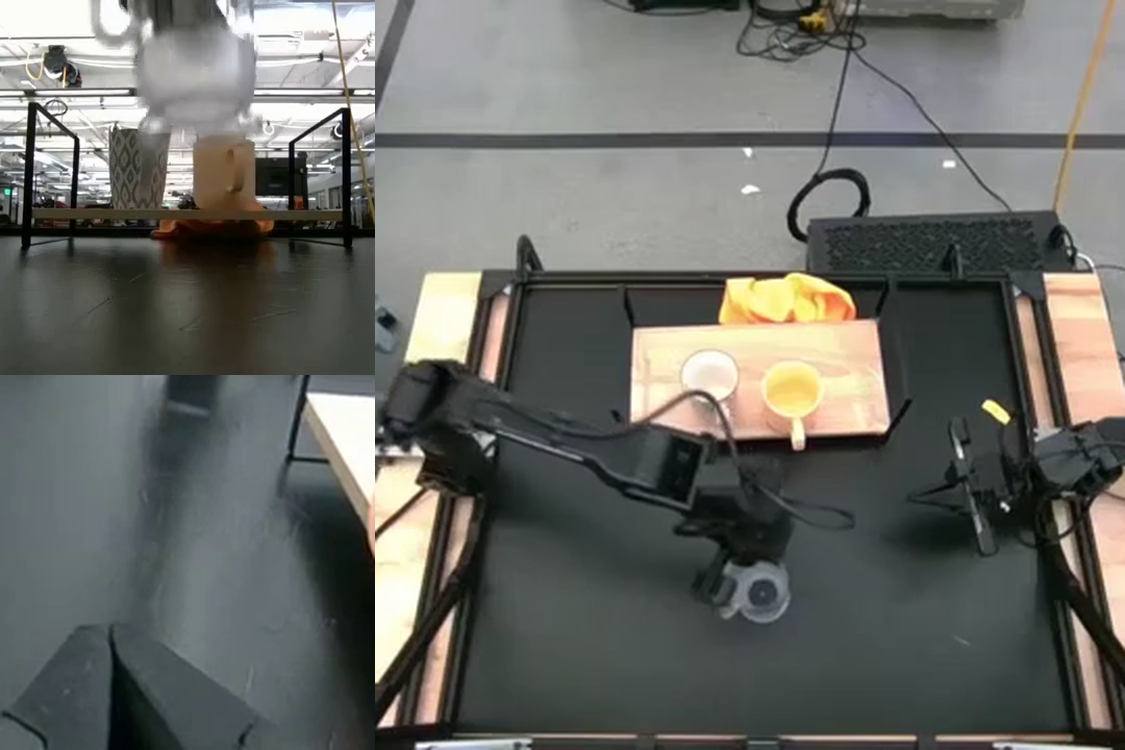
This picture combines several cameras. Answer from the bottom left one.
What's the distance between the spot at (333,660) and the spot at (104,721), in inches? Estimated: 11 inches.
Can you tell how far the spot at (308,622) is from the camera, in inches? 15 inches from the camera.
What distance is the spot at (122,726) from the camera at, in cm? It's roughly 9 centimeters from the lens.
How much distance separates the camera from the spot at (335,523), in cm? About 46 centimeters.
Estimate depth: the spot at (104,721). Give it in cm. It's 7 centimeters away.
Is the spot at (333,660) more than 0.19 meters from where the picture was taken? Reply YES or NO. YES
